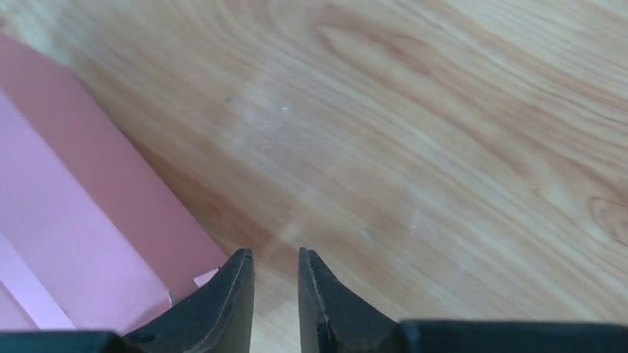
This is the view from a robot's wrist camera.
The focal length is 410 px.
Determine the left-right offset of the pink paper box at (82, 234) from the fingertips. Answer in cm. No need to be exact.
left 5
